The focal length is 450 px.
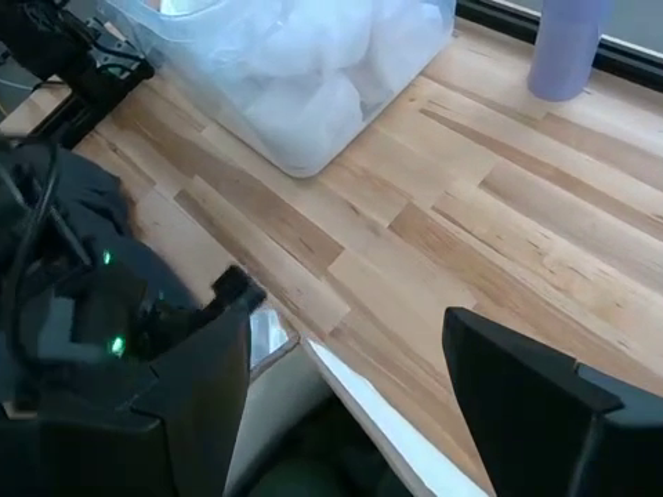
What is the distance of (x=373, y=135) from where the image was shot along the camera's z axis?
53.2cm

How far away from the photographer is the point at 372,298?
453 mm

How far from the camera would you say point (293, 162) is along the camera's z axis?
1.642 ft

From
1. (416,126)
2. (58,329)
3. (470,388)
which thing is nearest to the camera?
(470,388)

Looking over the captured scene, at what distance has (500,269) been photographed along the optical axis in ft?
1.419

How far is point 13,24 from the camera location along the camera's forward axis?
18.91 inches

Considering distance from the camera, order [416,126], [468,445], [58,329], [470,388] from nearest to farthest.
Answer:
[470,388] → [58,329] → [468,445] → [416,126]

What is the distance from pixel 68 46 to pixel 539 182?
603mm

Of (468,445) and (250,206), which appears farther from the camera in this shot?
(250,206)

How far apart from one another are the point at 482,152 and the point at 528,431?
45.2 centimetres

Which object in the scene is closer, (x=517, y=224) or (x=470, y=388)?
(x=470, y=388)

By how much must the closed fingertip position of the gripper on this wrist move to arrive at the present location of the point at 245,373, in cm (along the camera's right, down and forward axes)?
(-2.3, 0.8, -1.3)

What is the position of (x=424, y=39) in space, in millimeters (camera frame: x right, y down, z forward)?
(104, -236, 511)

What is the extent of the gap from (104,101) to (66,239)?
486mm

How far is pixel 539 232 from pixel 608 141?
0.119m

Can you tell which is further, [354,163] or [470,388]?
[354,163]

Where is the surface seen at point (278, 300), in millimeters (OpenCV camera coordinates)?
(-58, 56, 478)

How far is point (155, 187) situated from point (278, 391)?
42.6 centimetres

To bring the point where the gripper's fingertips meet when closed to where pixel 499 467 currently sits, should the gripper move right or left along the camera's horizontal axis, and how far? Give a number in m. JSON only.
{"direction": "right", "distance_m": 0.027}

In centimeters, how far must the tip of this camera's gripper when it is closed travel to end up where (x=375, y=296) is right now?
34.8

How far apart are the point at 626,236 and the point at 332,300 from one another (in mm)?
276

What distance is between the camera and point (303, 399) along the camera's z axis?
0.946 feet

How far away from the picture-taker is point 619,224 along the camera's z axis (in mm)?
422

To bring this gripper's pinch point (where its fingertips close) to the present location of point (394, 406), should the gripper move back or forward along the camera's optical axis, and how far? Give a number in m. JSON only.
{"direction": "forward", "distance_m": 0.297}

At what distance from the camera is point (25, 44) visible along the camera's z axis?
51.5 cm

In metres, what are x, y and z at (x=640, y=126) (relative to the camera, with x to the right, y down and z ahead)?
(0.302, -0.120, 0.454)

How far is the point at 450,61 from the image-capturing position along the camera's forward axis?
1.791ft
